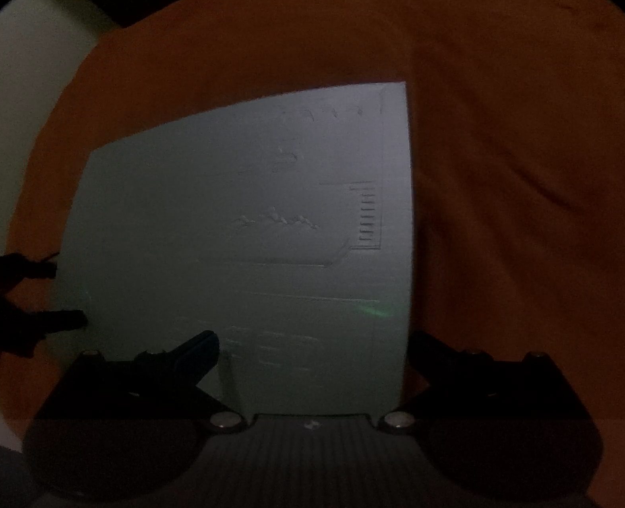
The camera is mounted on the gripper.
In this photo, of the spot at (x=515, y=227) and the spot at (x=233, y=381), the one closer to the camera is the spot at (x=233, y=381).
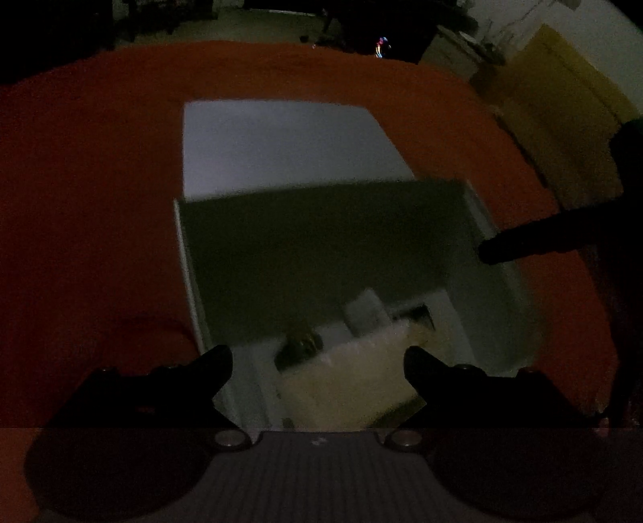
In this photo, of the spot at (x=517, y=102) and the spot at (x=287, y=201), the one closer to the camera is the spot at (x=287, y=201).
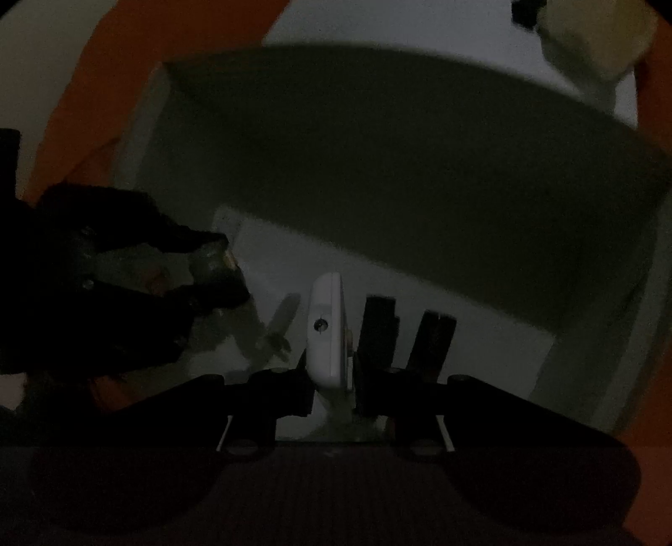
In this photo, of the spot at (x=398, y=361) and the spot at (x=450, y=87), the one closer to the camera is the spot at (x=450, y=87).
